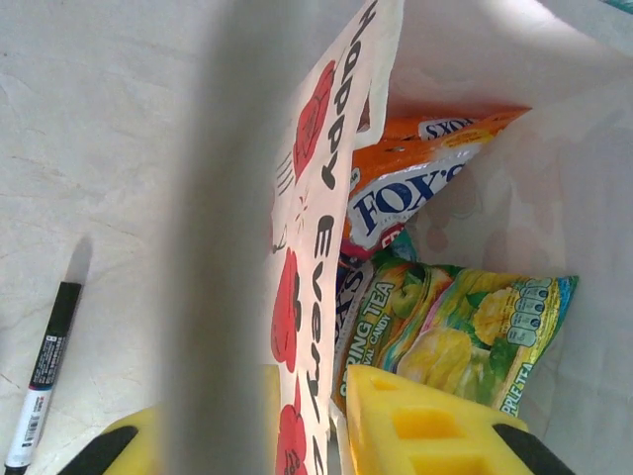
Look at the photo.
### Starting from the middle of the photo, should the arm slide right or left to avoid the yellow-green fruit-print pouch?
Left.

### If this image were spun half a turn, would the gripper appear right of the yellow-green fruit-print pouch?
Yes.

